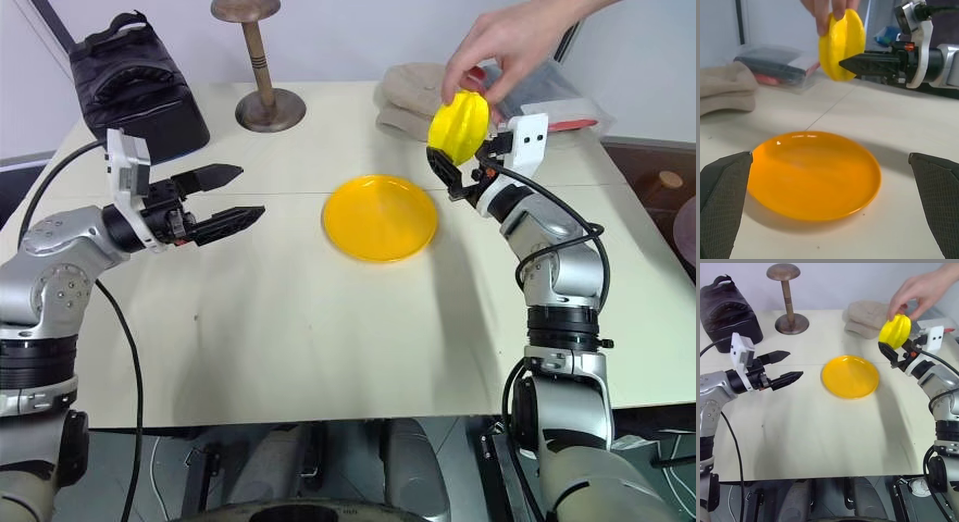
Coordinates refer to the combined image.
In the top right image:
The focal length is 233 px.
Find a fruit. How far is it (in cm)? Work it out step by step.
Position in the image: (842, 36)
Edge pixels: (838, 80), (843, 15)
Span in the image = sqrt((843 - 838)^2 + (80 - 15)^2) = 65 px
Actual span: about 8.3 cm
Depth = focal length * actual span / span in the image = 233 * 8.3 / 65 = 29.8 cm
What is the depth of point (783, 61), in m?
0.65
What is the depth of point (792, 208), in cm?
28.5
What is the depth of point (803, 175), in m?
0.34
